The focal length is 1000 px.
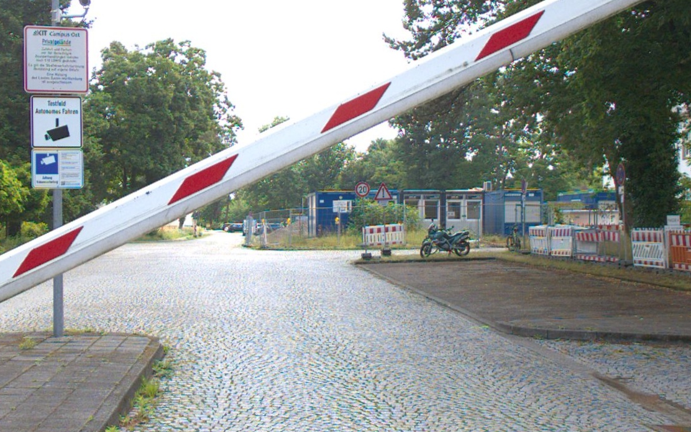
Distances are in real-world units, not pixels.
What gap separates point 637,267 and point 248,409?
73.0 feet

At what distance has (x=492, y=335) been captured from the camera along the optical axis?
15.2m

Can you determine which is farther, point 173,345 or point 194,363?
point 173,345

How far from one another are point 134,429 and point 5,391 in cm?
125

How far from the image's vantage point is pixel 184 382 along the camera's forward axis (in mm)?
9587

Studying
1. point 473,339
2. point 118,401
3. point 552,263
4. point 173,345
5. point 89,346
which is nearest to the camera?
point 118,401

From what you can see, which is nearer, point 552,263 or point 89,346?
point 89,346

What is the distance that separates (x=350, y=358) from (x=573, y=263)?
20.5 metres

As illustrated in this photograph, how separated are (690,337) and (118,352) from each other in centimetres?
793

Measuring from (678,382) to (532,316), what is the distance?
6495 mm

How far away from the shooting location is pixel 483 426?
26.3 ft

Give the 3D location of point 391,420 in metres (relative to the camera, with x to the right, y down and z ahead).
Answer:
(0.36, 1.58, 8.22)

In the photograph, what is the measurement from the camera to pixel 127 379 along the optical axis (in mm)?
8687

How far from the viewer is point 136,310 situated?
1690cm

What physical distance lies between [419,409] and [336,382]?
1736mm

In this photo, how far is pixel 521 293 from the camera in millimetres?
22378

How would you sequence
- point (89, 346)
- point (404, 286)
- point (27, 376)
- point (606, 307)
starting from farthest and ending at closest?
point (404, 286), point (606, 307), point (89, 346), point (27, 376)

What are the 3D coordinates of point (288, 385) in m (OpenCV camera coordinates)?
(-0.57, 1.61, 9.98)

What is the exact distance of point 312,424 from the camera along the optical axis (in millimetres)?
7927

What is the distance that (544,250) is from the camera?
38146mm

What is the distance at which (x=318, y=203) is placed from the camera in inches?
2274

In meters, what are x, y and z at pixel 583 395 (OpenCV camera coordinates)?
(2.35, 1.70, 10.20)
